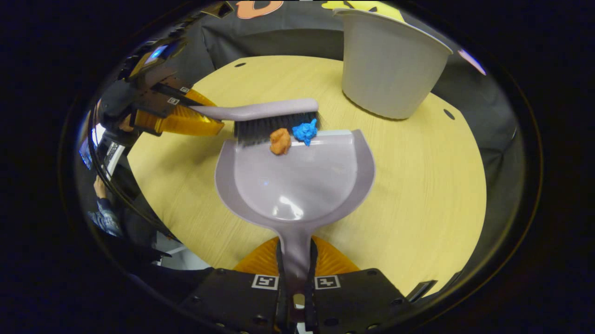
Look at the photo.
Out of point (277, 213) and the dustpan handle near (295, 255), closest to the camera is the dustpan handle near (295, 255).
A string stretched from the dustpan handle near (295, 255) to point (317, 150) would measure 15 centimetres.
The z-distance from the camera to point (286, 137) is 19 centimetres.
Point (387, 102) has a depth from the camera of 20 centimetres.
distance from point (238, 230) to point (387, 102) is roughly 33 centimetres
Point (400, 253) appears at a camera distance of 15 centimetres.
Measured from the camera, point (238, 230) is 18 centimetres away.
